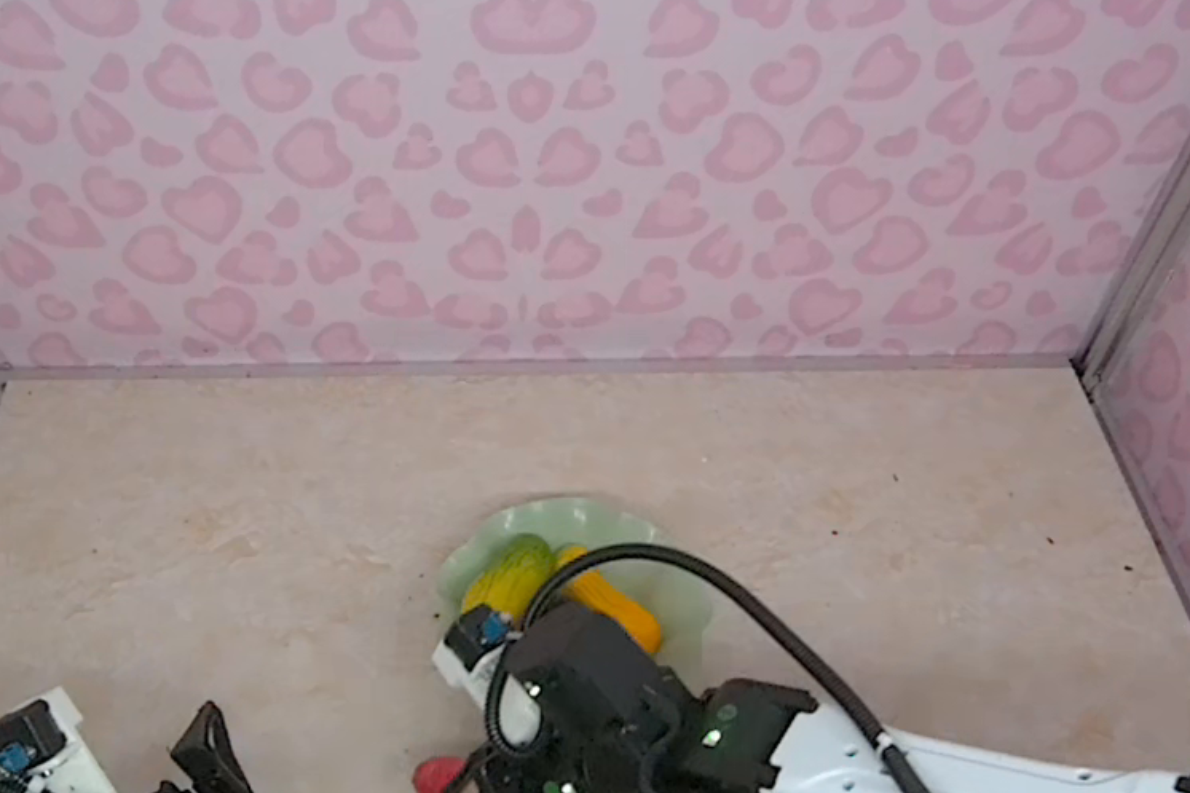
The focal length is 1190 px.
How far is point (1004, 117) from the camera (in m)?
1.058
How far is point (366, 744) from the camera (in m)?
0.976
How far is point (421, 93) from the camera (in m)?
1.033
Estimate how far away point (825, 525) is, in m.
1.105
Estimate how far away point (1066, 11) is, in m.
0.983
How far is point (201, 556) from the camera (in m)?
1.096
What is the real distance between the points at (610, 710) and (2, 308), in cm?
84.2
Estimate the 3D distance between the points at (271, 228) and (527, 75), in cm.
28.4
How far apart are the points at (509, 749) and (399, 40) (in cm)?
60.4
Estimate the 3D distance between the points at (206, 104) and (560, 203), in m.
0.332
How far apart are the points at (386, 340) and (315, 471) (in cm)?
17.0
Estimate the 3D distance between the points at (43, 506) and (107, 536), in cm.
8.0
